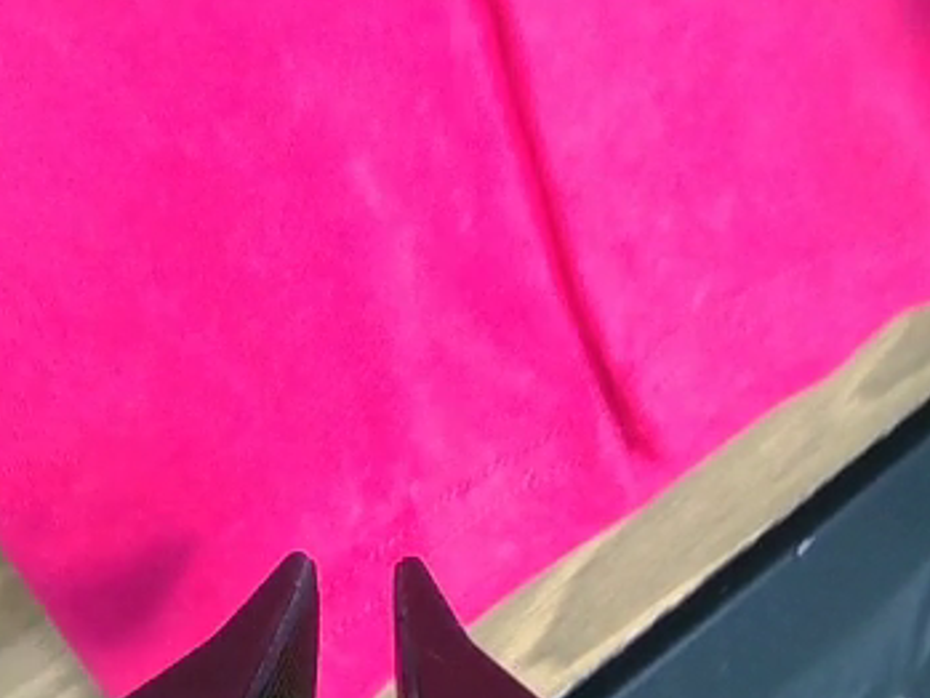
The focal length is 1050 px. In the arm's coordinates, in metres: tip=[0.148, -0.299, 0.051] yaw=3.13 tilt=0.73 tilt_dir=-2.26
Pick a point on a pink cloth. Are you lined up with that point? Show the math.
Pink cloth: pixel (353, 182)
Going straight down, the gripper lands at: (250, 494)
Error right in the image ≈ 0.020 m
Error up in the image ≈ 0.051 m
Image right, in the arm's axes = (cos(yaw), sin(yaw)) = (cos(3.13), sin(3.13)) = (-1.000, 0.012)
Image up, in the arm's axes = (-sin(yaw), cos(yaw)) = (-0.012, -1.000)
Move = error right × image right + error up × image up = 0.020 × (-1.000, 0.012) + 0.051 × (-0.012, -1.000) = (-0.021, -0.051) m
Target = tip + move = (0.148, -0.299) + (-0.021, -0.051) = (0.127, -0.350) m
Length of the move = √((-0.021)² + (-0.051)²) = 0.055 m
Lined up (within 0.02 m)? 0.055 ≥ 0.02, so no
